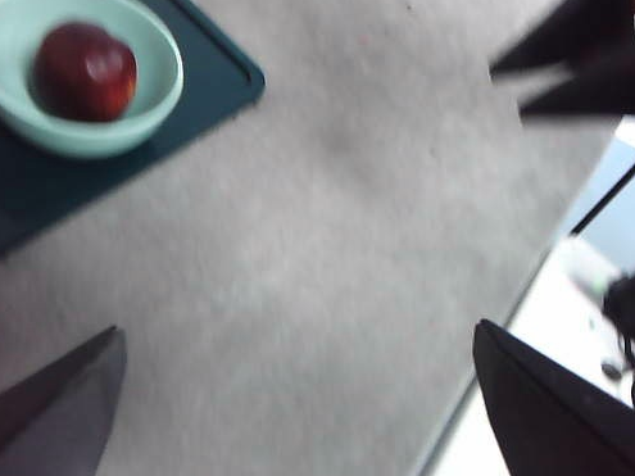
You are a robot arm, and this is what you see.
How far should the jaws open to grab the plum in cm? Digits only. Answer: 6.1
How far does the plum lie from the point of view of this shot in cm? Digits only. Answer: 35.1
